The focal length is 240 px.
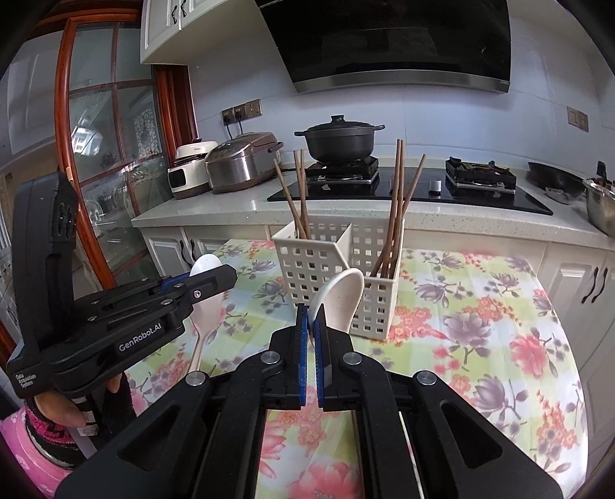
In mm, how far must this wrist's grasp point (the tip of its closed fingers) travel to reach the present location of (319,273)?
155

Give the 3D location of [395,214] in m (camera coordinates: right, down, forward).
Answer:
(0.106, -0.049, 0.277)

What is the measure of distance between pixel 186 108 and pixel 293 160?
795mm

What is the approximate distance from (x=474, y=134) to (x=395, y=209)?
0.876 m

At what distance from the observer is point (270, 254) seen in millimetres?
580

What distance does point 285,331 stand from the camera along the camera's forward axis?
100 mm

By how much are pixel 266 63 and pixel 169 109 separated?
2.236 ft

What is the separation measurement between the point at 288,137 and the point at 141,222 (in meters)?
0.811

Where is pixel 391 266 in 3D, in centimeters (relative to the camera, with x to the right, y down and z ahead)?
(10.2, 1.6, 28.0)

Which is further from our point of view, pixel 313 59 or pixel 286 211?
pixel 313 59

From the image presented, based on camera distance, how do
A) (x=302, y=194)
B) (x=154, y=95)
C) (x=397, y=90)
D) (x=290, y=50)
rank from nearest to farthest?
(x=302, y=194) → (x=290, y=50) → (x=397, y=90) → (x=154, y=95)

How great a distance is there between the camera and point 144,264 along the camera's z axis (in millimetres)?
1154

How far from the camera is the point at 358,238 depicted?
1.071ft

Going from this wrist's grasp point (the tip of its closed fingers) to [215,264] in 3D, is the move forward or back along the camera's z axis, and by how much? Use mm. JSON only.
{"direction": "forward", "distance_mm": 55}

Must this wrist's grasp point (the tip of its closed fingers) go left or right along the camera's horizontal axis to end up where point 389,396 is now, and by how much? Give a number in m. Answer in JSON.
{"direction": "right", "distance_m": 0.023}

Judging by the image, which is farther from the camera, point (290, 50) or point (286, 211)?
point (290, 50)

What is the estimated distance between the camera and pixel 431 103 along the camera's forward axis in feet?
2.446

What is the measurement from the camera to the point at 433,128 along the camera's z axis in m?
0.800

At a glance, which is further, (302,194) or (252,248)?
(252,248)

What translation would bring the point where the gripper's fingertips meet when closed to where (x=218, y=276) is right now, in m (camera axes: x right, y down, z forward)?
(-0.068, -0.020, 0.037)

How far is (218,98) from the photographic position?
1070mm

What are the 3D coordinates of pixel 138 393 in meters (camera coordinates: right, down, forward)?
(-0.260, 0.213, 0.244)

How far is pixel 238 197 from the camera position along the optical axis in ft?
2.562

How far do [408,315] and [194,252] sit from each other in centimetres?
77.3

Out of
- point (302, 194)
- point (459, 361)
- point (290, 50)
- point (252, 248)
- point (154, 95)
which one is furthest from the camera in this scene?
point (154, 95)

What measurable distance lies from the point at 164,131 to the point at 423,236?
1473 mm

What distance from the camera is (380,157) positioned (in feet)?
3.145
